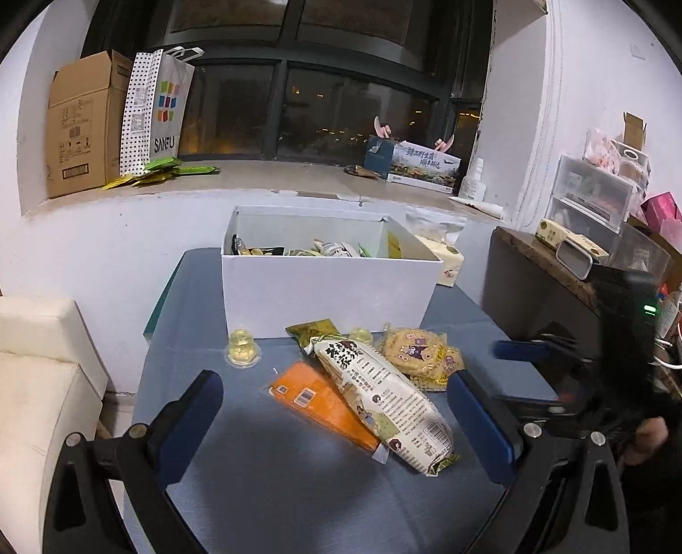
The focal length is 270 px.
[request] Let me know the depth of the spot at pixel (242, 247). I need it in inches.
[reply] About 15.0 in.
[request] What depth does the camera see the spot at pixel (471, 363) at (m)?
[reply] About 0.356 m.
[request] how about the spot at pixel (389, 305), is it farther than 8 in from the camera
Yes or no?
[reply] Yes.
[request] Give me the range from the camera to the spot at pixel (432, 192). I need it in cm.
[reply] About 90.3 cm.
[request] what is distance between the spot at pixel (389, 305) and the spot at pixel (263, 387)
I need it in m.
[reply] About 0.194 m.
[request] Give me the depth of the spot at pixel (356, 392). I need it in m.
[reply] About 0.232 m.
